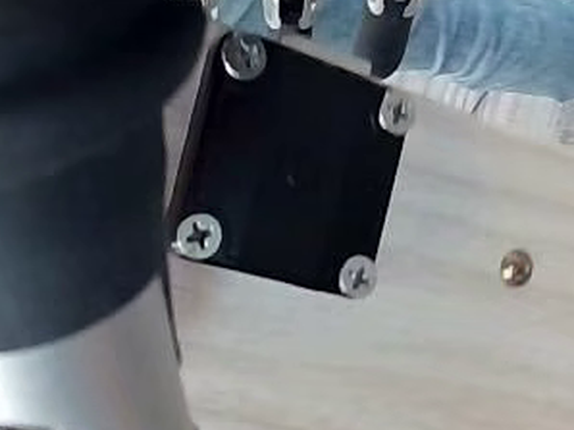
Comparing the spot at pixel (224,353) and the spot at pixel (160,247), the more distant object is the spot at pixel (224,353).
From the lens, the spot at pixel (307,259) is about 122 mm away.
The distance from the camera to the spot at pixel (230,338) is 119 mm.
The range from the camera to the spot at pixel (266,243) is 118 mm.
